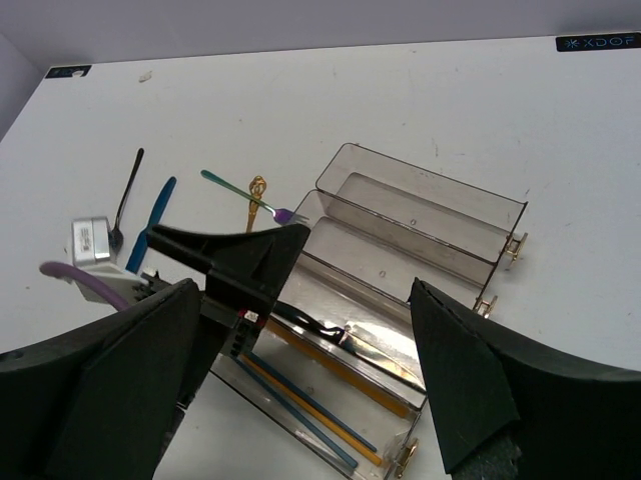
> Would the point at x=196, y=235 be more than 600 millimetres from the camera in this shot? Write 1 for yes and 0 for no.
0
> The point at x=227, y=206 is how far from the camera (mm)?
~566 millimetres
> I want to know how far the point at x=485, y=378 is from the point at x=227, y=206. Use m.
~0.518 metres
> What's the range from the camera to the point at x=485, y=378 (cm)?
~8.3 centimetres
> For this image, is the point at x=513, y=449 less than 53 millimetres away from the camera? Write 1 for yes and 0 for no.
0
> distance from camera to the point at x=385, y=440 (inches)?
~15.2 inches
